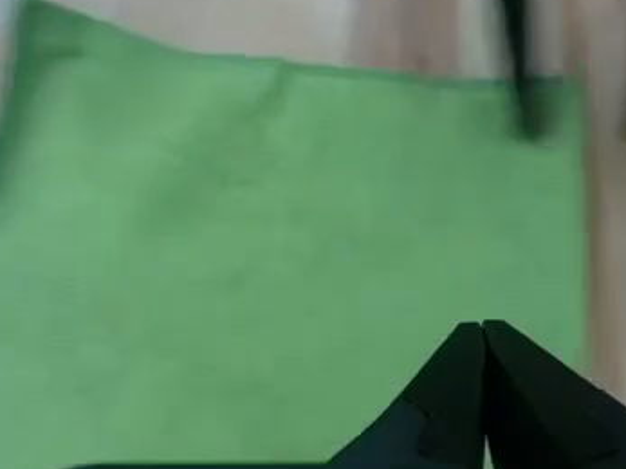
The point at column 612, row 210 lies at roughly 6 inches from the camera.
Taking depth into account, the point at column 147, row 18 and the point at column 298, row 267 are 5 inches apart.
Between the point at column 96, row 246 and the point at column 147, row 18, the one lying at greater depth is the point at column 147, row 18.
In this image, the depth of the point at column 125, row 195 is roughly 8 inches.
